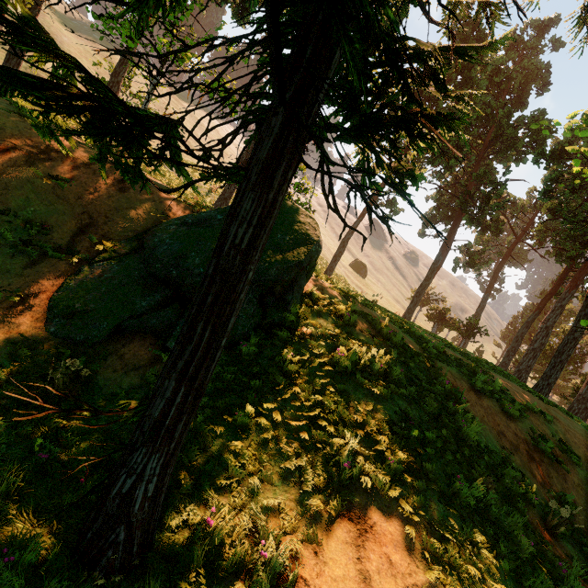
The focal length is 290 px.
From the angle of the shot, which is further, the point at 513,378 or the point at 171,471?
the point at 513,378

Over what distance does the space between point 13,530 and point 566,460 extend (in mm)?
14256

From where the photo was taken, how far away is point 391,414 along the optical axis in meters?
5.89

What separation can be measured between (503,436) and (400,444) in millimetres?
5998

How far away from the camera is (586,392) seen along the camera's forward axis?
21.4 metres

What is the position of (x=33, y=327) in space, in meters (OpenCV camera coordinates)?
(-4.71, 0.61, 5.31)

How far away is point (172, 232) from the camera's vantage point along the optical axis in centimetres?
726

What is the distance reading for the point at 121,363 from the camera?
5.37 metres

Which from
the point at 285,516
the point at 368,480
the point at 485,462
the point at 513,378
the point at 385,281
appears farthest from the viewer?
the point at 385,281

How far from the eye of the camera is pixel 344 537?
3.78 meters

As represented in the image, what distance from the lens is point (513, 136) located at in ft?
78.3

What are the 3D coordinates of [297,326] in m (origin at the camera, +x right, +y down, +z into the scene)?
(0.08, 0.83, 7.47)

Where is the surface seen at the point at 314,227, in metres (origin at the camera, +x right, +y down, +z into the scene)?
(0.59, -1.91, 8.43)

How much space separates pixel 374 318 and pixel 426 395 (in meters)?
4.01

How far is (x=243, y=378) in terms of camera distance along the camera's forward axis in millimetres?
5855

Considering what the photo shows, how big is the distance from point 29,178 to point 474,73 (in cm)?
2880

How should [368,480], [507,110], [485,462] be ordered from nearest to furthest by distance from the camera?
[368,480] < [485,462] < [507,110]

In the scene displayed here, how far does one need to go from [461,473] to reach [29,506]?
639 centimetres

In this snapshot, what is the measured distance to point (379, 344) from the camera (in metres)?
8.30

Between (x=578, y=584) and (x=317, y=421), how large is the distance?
5451 millimetres

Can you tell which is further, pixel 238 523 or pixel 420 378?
pixel 420 378

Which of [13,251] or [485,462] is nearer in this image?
[13,251]

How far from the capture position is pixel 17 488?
10.2 ft
